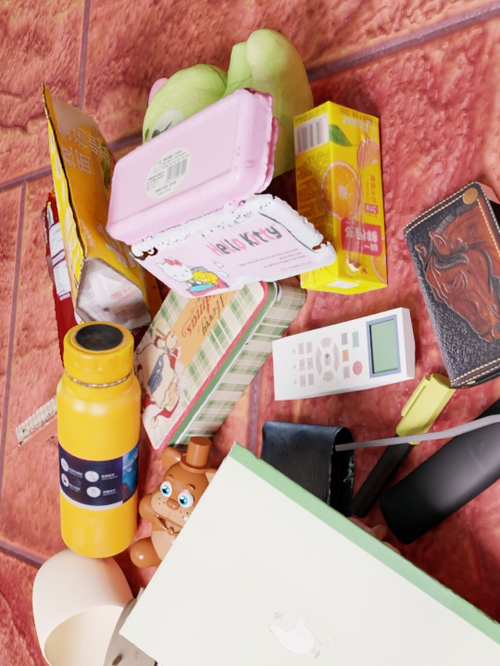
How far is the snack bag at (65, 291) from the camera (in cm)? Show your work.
Endpoints: (43, 207), (62, 352)
Actual size ≈ 15.9 cm
Size in pixels = √((62 − 43)² + (352 − 207)²) = 146 px
Focal length ≈ 850 px
Distance = focal length × actual size ÷ size in pixels = 850 × 15.9 ÷ 146 = 92.6 cm
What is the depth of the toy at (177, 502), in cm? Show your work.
Endpoints: (202, 437), (137, 566)
Actual size ≈ 12.7 cm
Size in pixels = √((202 − 137)² + (566 − 437)²) = 144 px
Distance = focal length × actual size ÷ size in pixels = 850 × 12.7 ÷ 144 = 75.0 cm
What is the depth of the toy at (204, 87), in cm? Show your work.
Endpoints: (149, 93), (293, 133)
Actual size ≈ 12.9 cm
Size in pixels = √((293 − 149)² + (133 − 93)²) = 149 px
Distance = focal length × actual size ÷ size in pixels = 850 × 12.9 ÷ 149 = 73.6 cm
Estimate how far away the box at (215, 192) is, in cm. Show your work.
Endpoints: (106, 231), (273, 163)
Actual size ≈ 13.6 cm
Size in pixels = √((273 − 106)² + (231 − 163)²) = 180 px
Distance = focal length × actual size ÷ size in pixels = 850 × 13.6 ÷ 180 = 64.2 cm
